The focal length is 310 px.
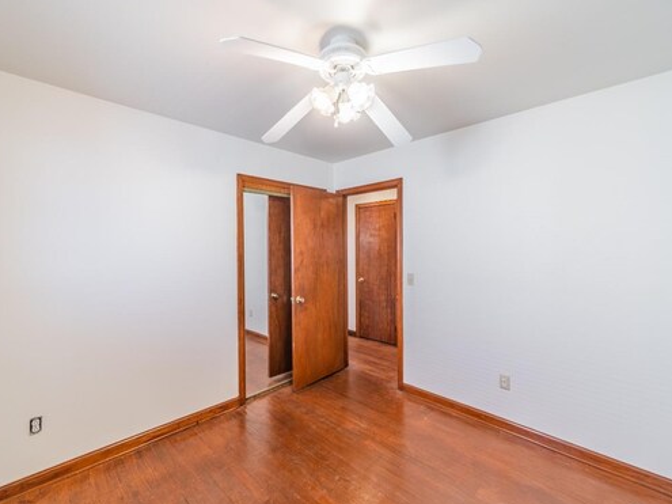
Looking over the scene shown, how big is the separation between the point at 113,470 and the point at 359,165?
128 inches

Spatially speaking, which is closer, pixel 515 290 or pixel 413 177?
pixel 515 290

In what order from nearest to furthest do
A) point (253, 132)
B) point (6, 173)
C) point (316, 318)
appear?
1. point (6, 173)
2. point (253, 132)
3. point (316, 318)

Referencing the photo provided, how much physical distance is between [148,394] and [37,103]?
6.53 ft

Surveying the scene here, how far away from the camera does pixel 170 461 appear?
2005 millimetres

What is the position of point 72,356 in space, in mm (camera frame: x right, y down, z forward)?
(-1653, 658, 1924)

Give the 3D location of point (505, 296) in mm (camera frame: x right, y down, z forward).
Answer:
(1300, 348, 2388)

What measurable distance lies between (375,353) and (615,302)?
2688 mm

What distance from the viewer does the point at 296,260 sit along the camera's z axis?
305cm

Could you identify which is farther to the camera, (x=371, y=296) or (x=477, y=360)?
(x=371, y=296)

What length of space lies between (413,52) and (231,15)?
790 millimetres

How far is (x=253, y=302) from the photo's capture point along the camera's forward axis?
15.4 ft

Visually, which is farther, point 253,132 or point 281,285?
point 281,285

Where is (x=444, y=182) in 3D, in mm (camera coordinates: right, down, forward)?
(951, -603, 2746)

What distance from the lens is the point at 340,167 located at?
12.0 ft

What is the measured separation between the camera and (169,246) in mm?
2369

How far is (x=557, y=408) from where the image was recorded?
7.01ft

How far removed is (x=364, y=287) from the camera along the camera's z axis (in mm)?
4763

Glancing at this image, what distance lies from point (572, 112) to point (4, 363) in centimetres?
377

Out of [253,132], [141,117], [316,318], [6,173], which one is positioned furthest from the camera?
[316,318]

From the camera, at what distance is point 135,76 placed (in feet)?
5.90

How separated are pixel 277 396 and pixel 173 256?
1.59 meters

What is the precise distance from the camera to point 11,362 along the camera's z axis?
173 cm
